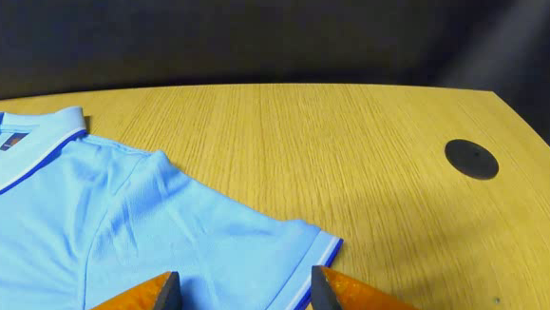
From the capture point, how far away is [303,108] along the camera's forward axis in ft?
0.904

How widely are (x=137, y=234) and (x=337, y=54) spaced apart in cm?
28.9

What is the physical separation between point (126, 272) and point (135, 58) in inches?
10.04

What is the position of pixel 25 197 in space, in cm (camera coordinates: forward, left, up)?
(16.9, 18.5, -3.9)

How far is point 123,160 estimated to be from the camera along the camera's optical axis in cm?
20.5

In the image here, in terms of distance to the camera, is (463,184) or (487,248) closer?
(487,248)

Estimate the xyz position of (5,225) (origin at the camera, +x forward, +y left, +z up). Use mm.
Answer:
(140, 181, -58)

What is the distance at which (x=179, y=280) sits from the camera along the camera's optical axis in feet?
0.420

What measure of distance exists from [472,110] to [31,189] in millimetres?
428

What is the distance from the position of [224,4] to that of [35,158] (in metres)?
0.243

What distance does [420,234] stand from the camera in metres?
0.165

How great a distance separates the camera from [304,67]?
0.332m

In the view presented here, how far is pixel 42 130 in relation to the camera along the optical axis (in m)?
0.234

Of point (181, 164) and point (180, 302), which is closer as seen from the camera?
point (180, 302)

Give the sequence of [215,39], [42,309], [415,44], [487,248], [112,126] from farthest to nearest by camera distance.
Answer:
[415,44] → [215,39] → [112,126] → [487,248] → [42,309]

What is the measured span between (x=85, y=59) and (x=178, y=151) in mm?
190

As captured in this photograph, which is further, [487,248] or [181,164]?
[181,164]

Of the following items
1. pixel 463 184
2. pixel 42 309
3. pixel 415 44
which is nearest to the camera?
pixel 42 309

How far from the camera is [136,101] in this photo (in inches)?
11.25

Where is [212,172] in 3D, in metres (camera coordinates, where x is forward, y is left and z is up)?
(0.206, 0.043, -0.014)

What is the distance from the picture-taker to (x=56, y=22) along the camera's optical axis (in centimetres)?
23.7

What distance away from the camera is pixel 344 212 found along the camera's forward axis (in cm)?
18.1

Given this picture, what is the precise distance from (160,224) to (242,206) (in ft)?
0.173
